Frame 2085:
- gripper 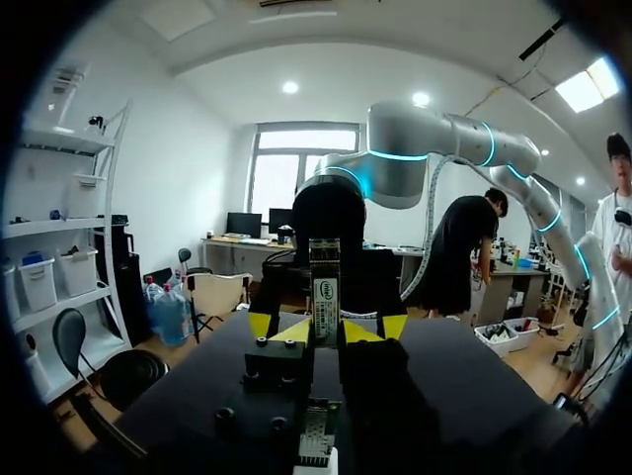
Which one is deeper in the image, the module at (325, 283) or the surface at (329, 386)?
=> the surface at (329, 386)
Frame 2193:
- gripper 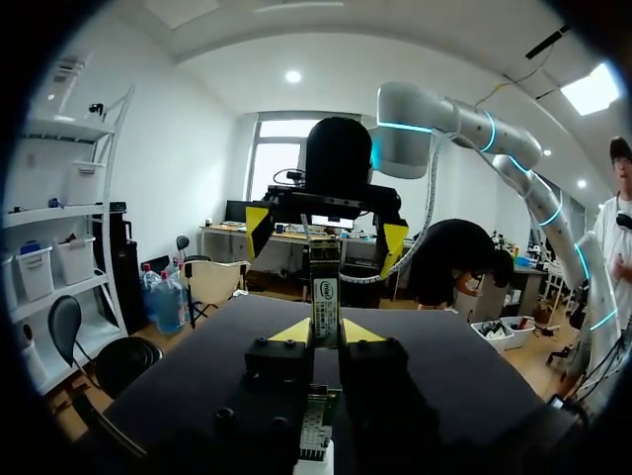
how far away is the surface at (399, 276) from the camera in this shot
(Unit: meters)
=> 2.66 m
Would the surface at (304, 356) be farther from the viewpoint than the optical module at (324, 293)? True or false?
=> false
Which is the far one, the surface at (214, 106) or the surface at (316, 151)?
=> the surface at (214, 106)
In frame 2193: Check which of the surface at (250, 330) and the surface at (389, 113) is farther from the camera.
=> the surface at (250, 330)
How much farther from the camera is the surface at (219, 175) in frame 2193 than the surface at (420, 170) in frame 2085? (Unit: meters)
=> 2.42 m
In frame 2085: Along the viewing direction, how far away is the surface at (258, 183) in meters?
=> 3.13 m
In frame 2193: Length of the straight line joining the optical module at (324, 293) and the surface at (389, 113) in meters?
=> 0.30 m
